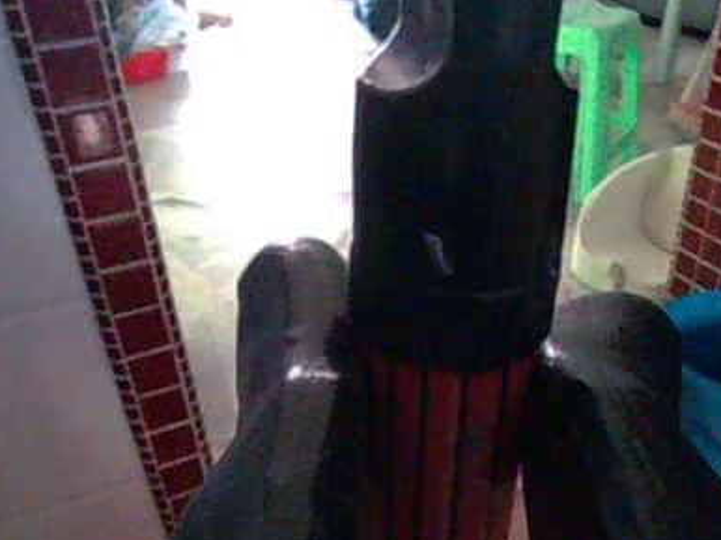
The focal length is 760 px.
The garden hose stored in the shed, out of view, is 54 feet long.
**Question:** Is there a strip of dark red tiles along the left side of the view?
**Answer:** Yes, a strip of dark red tiles runs down the left side.

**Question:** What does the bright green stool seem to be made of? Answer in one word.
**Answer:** Plastic

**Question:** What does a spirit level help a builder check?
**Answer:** Whether a surface is level

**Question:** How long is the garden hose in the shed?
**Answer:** The garden hose is 54 feet long.

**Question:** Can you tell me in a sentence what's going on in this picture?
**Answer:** A gripper's two dark fingers are around a black and reddish striped object, with a tiled doorway, a stool and some basins in the background.

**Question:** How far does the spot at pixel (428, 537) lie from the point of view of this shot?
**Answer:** 9.2 cm

